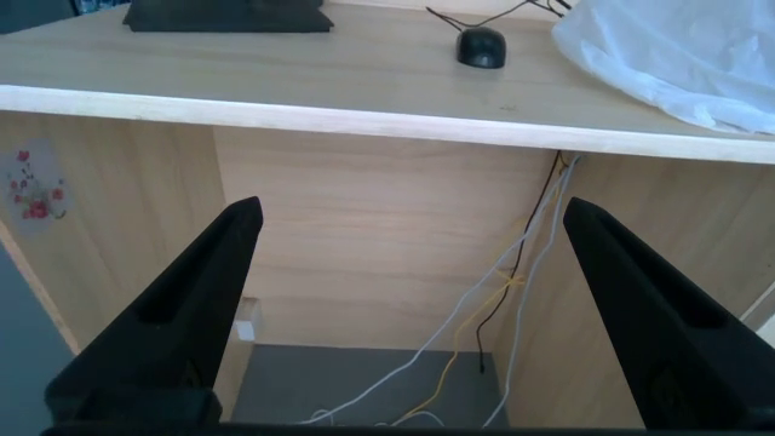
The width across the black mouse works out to 5.1 cm.
